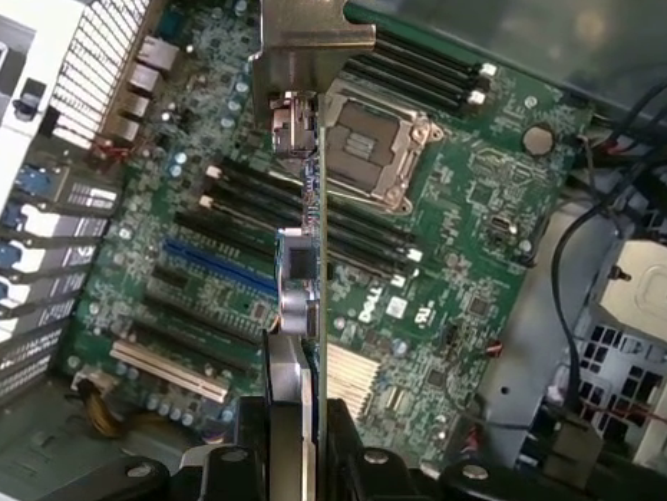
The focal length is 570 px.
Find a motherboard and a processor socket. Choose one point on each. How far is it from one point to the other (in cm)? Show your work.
Motherboard: pixel (449, 152), depth ≈ 39.5 cm
Processor socket: pixel (376, 135), depth ≈ 39.4 cm
Difference across the image ≈ 5.3 cm
Depth difference = 39.5 − 39.4 = 0.1 cm
Straight-line distance = √(difference across the image² + depth difference²) = √(5.3² + 0.1²) = 5.3 cm
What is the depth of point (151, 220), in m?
0.403
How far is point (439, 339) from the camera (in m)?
0.397
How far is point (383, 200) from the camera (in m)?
0.393
